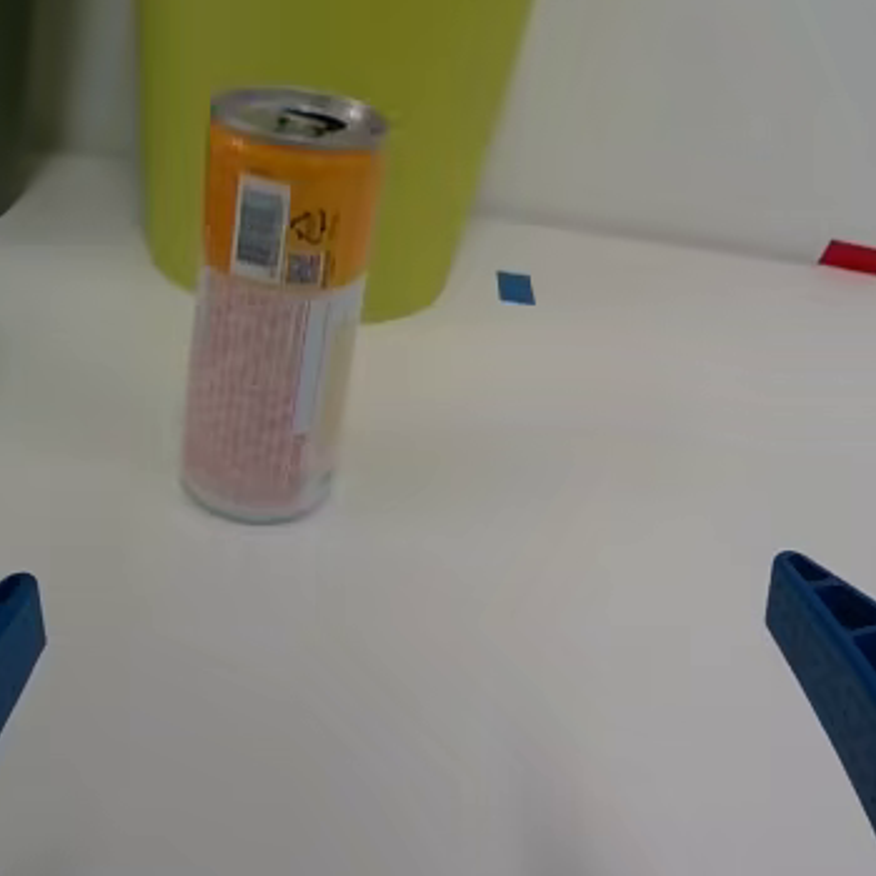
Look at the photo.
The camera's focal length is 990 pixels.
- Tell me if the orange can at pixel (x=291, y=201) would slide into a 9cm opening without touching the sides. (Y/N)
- Y
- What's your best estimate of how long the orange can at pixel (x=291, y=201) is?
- 13.8cm end to end.
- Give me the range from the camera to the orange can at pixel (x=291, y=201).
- It's about 26.9cm away.
